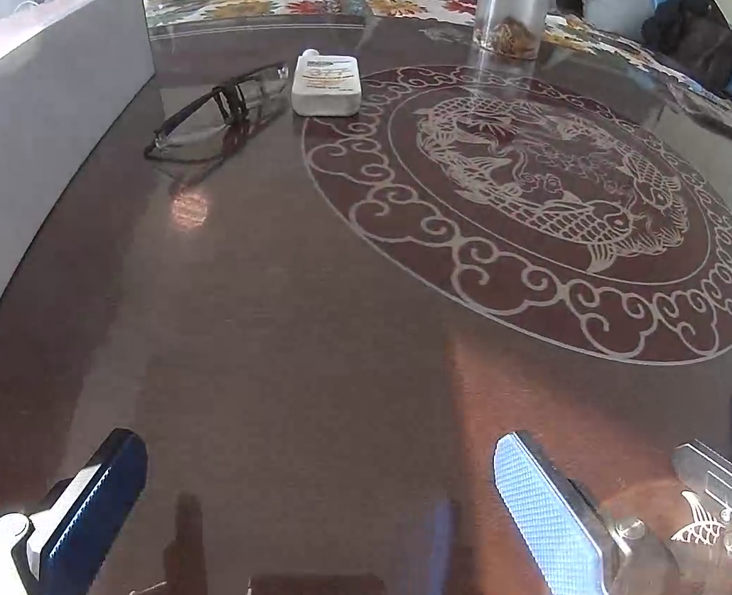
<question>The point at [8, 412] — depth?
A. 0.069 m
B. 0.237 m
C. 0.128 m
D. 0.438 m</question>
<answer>C.</answer>
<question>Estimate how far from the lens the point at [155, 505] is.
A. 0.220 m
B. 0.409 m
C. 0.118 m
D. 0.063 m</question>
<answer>C.</answer>
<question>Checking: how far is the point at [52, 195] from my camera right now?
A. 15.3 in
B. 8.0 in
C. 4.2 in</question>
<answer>B.</answer>
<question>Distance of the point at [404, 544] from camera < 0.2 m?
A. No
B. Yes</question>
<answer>B.</answer>
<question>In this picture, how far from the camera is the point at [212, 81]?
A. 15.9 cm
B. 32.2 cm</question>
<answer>B.</answer>
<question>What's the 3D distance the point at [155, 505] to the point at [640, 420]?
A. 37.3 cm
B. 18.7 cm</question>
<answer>B.</answer>
